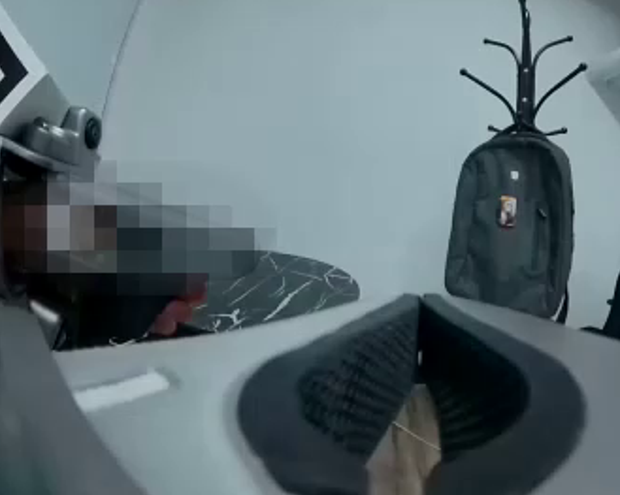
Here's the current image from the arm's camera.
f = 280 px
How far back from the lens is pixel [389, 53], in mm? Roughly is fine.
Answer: Approximately 1187 mm
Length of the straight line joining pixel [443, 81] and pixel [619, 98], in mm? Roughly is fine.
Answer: Approximately 1274 mm
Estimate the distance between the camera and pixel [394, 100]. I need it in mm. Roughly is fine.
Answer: Approximately 1238 mm
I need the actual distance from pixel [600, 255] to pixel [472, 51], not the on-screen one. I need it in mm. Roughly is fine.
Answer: Approximately 1492 mm
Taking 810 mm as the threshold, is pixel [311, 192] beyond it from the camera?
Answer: Yes
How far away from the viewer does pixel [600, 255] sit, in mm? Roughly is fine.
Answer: Approximately 1165 mm
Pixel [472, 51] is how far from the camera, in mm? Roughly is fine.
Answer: Approximately 1077 mm
